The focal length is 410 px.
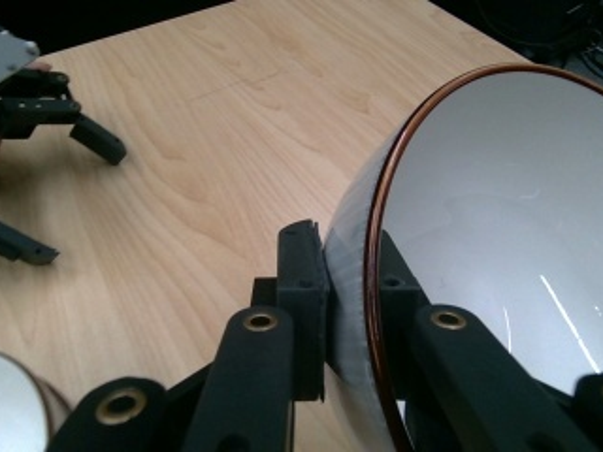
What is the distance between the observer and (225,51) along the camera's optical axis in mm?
417

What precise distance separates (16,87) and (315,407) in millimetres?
274

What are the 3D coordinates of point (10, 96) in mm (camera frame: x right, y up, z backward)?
(-189, 84, -262)

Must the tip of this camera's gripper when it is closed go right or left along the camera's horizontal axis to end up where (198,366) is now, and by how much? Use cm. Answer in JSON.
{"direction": "left", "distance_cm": 6.5}

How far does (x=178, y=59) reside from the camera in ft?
1.347

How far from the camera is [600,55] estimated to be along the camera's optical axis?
1.636 meters

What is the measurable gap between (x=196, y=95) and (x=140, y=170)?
0.329 ft

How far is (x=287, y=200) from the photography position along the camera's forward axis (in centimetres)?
30.0

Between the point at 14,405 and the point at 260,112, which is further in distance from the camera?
the point at 260,112

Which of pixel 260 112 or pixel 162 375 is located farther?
pixel 260 112

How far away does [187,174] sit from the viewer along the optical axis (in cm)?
31.6

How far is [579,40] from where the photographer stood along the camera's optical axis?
1.676 m

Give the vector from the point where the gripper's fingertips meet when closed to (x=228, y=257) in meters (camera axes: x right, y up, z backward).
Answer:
(-0.056, -0.014, -0.159)

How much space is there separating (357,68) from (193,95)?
159mm

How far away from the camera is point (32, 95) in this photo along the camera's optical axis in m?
0.277

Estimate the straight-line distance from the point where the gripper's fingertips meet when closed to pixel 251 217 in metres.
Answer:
0.184

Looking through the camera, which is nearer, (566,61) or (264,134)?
(264,134)

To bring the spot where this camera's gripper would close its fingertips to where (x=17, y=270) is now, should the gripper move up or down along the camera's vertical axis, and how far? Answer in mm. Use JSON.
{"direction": "down", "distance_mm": 23}

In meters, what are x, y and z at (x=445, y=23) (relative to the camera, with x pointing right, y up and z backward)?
(0.158, 0.223, -0.449)

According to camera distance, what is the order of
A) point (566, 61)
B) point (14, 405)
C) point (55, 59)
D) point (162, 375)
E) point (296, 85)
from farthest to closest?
point (566, 61), point (55, 59), point (296, 85), point (162, 375), point (14, 405)

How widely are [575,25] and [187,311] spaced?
1990mm

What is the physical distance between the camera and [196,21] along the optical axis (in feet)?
1.494

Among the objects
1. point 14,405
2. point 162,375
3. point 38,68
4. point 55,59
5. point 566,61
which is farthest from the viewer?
point 566,61

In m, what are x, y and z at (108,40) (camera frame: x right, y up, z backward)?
(-0.208, 0.200, -0.435)

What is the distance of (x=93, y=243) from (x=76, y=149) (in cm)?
10.3

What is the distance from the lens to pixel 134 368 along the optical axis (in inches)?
8.98

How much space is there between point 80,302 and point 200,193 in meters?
0.109
